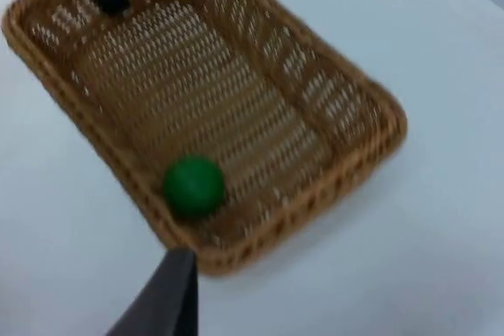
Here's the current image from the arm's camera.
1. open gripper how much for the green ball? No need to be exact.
5 centimetres
